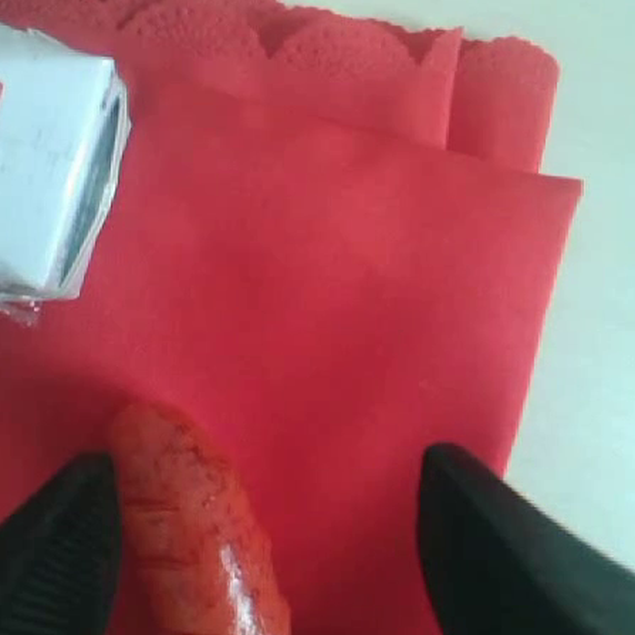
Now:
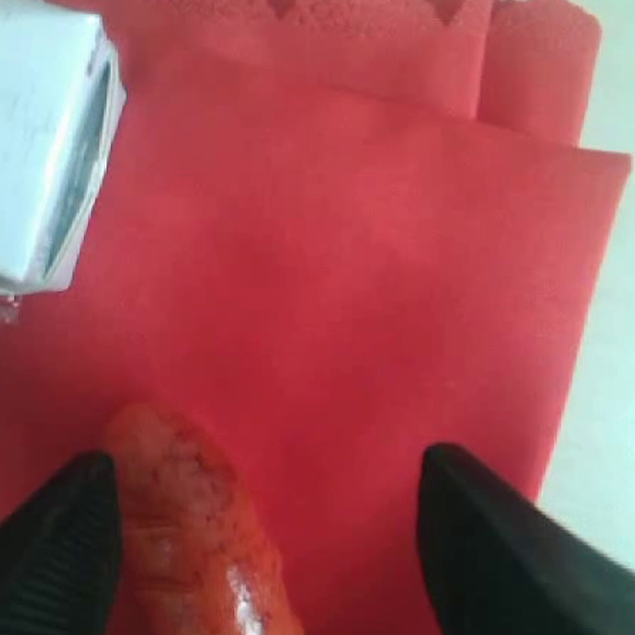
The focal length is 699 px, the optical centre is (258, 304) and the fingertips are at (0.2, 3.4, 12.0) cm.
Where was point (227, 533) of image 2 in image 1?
[221, 517]
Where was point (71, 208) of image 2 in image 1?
[84, 225]
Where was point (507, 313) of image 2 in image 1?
[473, 321]
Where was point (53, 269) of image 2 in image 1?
[68, 278]
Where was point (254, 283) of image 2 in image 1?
[247, 292]
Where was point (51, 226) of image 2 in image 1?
[68, 241]
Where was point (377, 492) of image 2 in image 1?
[358, 483]
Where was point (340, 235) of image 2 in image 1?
[324, 250]
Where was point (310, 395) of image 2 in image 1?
[297, 394]
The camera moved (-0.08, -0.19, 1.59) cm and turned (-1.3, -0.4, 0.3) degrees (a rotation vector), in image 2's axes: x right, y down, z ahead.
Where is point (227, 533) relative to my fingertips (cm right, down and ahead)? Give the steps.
Match in image 1: (221, 517)
Lens distortion: small
With the camera's turn undone = (221, 517) rotated by (1.3, 0.4, -0.3) degrees = (227, 500)
Shift in y = 500 - 533 = -33 px
Pixels from centre = 500 - 304 = 196 px
Depth = (focal length · move down - pixels from centre · move ahead) / shift = (699 · (-0.19) - 196 · 1.59) / (-33) = (-132.81 - 311.64) / (-33) = -444.45 / (-33) = 13.5 cm
Right of the camera = (x - centre x) · depth / focal length = (227 - 258) · 13.5 / 699 = -0.6 cm
Down from the camera = (y - centre y) · depth / focal length = (533 - 304) · 13.5 / 699 = 4.4 cm
Offset = (right, down, depth) - fingertips = (-0.6, 4.4, 13.5) - (0.2, 3.4, 12.0) = (-0.8, 1.0, 1.5) cm
Between the fingers? maybe
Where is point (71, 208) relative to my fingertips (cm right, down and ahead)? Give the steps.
Match in image 1: (84, 225)
Lens distortion: small
With the camera's turn undone = (84, 225) rotated by (1.3, 0.4, -0.3) degrees = (88, 210)
Shift in x = 88 - 71 = 17 px
Pixels from centre = 88 - 258 = -170 px
Depth = (focal length · move right - pixels from centre · move ahead) / shift = (699 · (-0.08) - (-170) · 1.59) / 17 = (-55.92 - (-270.3)) / 17 = 214.38 / 17 = 12.6 cm
Right of the camera = (x - centre x) · depth / focal length = (71 - 258) · 12.6 / 699 = -3.4 cm
Down from the camera = (y - centre y) · depth / focal length = (208 - 304) · 12.6 / 699 = -1.7 cm
Offset = (right, down, depth) - fingertips = (-3.4, -1.7, 12.6) - (0.2, 3.4, 12.0) = (-3.6, -5.1, 0.6) cm
Between the fingers? no
